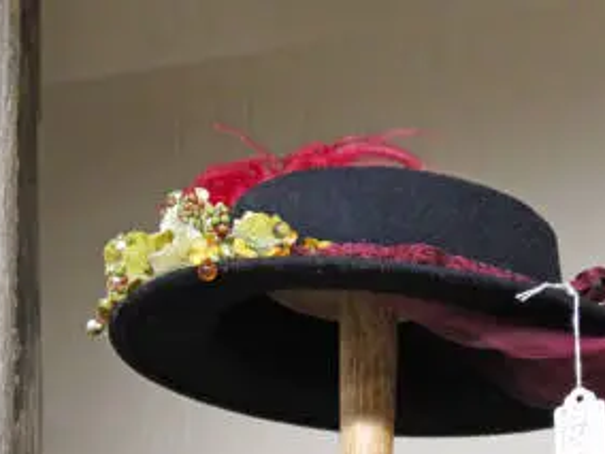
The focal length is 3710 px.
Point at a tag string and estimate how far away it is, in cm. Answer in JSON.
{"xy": [574, 320], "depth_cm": 226.2}
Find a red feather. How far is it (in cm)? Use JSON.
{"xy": [299, 160], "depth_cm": 238.8}
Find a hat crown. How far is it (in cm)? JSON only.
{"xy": [414, 214], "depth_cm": 227.1}
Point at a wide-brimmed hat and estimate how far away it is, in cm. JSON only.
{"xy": [333, 241], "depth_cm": 226.5}
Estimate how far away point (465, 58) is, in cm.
290.2
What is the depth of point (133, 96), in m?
2.99
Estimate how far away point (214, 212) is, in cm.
228.6
